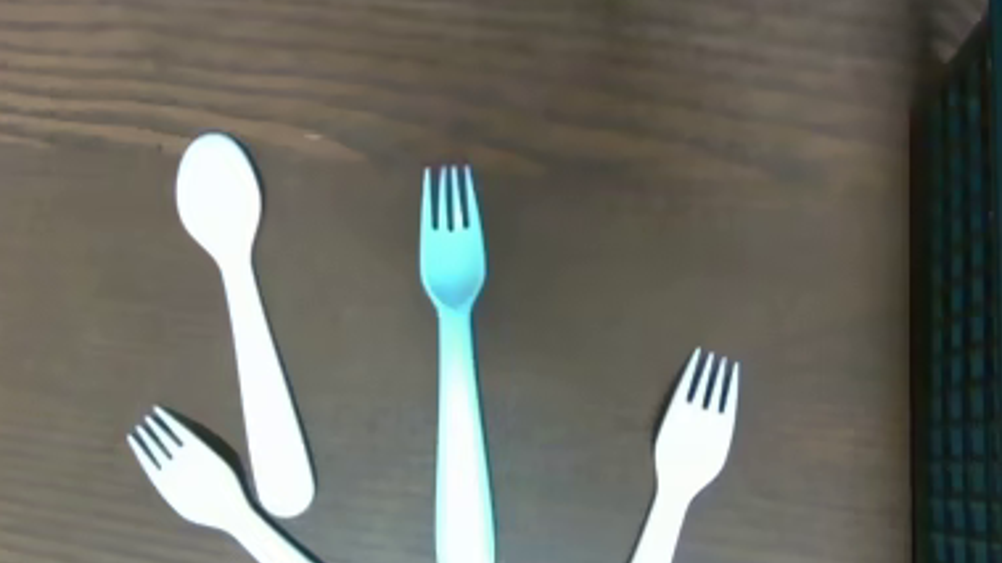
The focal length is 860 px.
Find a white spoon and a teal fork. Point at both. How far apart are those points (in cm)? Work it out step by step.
White spoon: at (241, 350), depth ≈ 34.5 cm
Teal fork: at (453, 371), depth ≈ 33.7 cm
Difference across the image ≈ 8.5 cm
Depth difference = 34.5 − 33.7 = 0.8 cm
Straight-line distance = √(difference across the image² + depth difference²) = √(8.5² + 0.8²) = 8.5 cm
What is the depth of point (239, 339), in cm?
34.5
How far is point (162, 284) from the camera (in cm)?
35.1
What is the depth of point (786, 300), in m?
0.333
